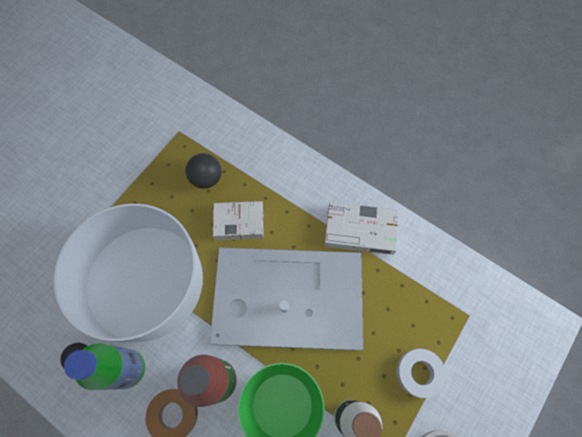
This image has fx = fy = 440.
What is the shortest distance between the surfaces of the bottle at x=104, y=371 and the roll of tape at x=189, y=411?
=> about 3.3 cm
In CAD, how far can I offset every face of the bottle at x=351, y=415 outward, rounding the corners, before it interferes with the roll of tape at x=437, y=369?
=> about 5.9 cm
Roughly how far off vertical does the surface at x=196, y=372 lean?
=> about 90°
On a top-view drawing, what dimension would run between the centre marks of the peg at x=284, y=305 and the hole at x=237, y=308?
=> about 6.8 cm
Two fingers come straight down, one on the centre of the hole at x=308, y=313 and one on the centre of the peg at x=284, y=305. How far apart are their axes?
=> about 3.6 cm
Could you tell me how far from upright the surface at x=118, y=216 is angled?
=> about 4°
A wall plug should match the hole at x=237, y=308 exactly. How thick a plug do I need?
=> about 2.7 cm
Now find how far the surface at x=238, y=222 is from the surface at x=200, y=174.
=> about 9.3 cm
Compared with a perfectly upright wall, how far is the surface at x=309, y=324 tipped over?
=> about 90°
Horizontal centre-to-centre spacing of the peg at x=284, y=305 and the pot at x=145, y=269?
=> about 21.4 cm
